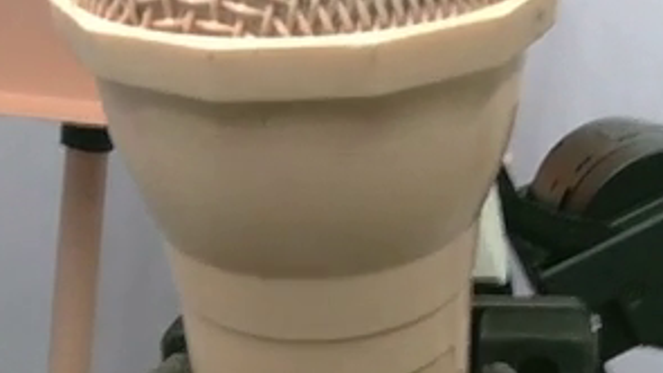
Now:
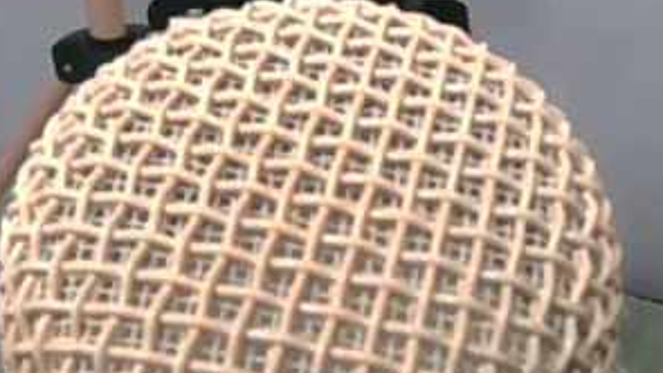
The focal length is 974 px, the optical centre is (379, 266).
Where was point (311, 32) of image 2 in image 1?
moved
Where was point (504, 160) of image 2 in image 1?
moved
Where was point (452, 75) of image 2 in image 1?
moved
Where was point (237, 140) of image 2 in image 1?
moved
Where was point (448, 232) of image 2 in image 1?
moved
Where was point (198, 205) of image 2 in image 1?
moved
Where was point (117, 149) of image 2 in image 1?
moved
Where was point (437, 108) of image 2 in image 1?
moved
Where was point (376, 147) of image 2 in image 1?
moved
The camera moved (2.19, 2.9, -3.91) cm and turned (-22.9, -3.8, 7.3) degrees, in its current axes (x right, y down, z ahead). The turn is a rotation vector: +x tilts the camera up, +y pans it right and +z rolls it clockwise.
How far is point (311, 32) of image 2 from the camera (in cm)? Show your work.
In image 1: it moved, so can't triangulate
Depth by eye: about 7.1 cm
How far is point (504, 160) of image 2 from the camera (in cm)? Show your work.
In image 1: it moved, so can't triangulate
Depth by eye: about 6.8 cm
